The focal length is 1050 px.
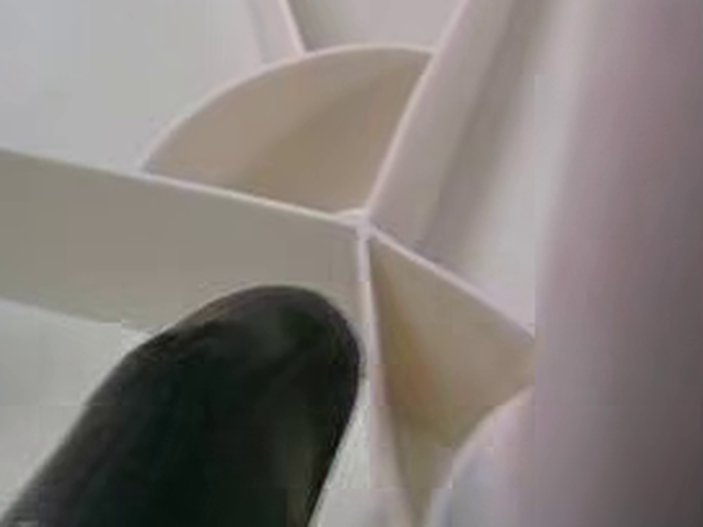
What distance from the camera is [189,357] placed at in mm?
85

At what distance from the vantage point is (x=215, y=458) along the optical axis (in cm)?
7.0

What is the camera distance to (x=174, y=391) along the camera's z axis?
7.4cm

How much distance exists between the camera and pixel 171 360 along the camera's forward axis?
3.43 inches

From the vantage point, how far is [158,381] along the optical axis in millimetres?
77

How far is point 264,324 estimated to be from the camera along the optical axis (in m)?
0.081

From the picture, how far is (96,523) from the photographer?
65mm

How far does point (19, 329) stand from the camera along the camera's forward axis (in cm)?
13.7
